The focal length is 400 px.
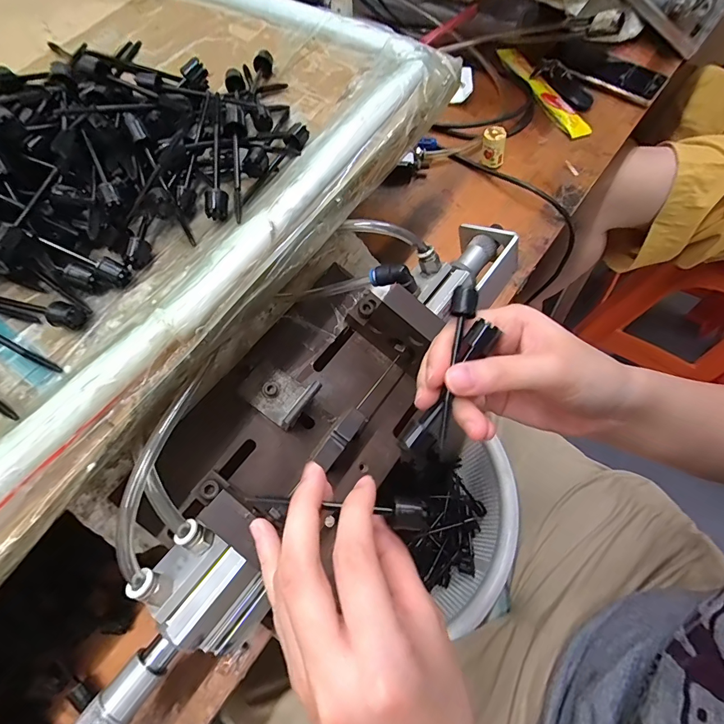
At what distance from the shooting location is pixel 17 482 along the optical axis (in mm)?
188

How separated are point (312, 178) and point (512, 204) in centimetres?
30.0

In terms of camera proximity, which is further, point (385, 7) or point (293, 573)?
point (385, 7)

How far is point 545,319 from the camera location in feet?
0.776

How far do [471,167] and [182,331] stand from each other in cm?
42.2

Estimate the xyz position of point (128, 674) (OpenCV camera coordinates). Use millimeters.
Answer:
(-130, 173, 221)

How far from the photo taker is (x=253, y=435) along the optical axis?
0.988ft

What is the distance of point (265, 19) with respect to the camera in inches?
15.05

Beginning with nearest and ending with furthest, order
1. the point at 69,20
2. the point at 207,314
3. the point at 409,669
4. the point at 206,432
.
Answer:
the point at 409,669, the point at 207,314, the point at 206,432, the point at 69,20

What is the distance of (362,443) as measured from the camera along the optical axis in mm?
314

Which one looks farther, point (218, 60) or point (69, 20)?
point (69, 20)

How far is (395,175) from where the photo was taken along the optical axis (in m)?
0.469

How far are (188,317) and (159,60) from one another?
29.4cm

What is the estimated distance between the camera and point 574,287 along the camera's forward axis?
100.7 centimetres

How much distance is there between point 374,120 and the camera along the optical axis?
0.301 metres

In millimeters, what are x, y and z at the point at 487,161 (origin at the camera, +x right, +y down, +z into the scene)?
(154, -244, 487)

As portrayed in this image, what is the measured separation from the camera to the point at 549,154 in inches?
19.54

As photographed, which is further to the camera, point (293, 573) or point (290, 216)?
point (290, 216)

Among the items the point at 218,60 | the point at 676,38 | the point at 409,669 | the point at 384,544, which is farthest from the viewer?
the point at 676,38

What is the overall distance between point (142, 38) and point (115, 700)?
518mm

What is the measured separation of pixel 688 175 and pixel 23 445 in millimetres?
819

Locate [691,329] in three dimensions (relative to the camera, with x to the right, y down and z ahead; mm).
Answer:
(1052, -105, 1275)

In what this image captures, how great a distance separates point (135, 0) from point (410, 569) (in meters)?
0.580
